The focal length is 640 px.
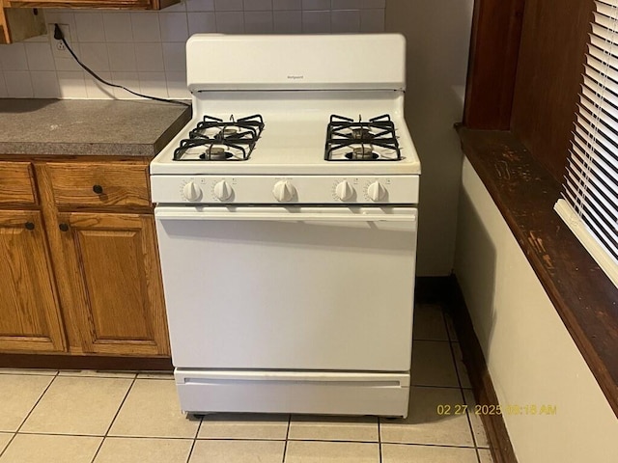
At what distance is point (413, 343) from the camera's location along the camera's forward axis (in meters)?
2.41

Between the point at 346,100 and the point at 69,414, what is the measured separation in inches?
54.2

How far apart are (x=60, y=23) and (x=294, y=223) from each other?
4.21ft

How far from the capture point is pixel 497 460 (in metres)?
1.81

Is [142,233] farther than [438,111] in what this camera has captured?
No

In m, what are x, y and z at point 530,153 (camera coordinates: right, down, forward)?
(0.70, -0.24, 2.01)

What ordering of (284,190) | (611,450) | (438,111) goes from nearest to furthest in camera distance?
(611,450) → (284,190) → (438,111)

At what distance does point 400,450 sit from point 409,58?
4.38ft

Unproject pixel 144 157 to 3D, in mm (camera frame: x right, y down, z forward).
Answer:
(-486, -218, 1890)

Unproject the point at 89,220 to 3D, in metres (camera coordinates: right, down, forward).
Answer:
(-0.68, -0.03, 1.98)

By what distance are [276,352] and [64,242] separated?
2.50ft

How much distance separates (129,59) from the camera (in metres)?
2.35

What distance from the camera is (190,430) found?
6.61ft

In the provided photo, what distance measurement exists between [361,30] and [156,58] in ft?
2.47

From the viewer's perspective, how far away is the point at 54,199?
6.44 ft

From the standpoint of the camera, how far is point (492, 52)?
85.1 inches

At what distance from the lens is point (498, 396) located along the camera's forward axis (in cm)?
190

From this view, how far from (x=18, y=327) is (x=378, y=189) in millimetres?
1355

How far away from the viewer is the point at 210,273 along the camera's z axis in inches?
70.6

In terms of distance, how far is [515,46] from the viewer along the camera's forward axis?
2.15m

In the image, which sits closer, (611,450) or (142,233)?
(611,450)

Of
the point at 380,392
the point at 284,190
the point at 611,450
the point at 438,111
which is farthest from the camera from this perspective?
the point at 438,111

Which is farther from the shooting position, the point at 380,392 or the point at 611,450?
the point at 380,392
